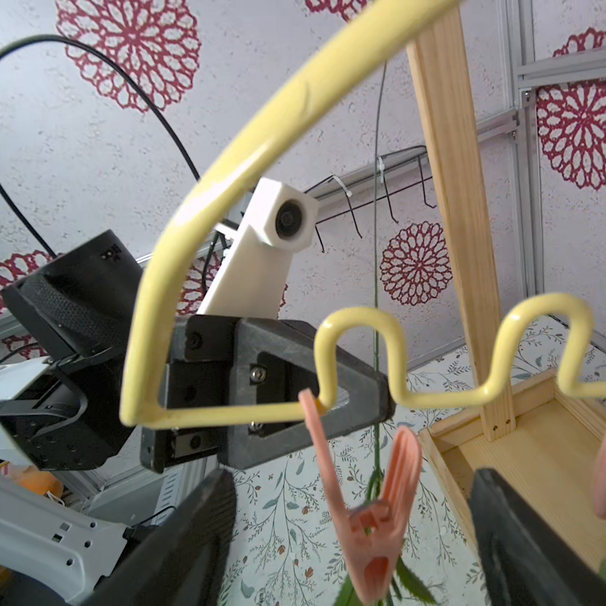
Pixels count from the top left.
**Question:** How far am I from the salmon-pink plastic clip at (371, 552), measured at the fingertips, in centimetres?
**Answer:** Estimated at 3.0 centimetres.

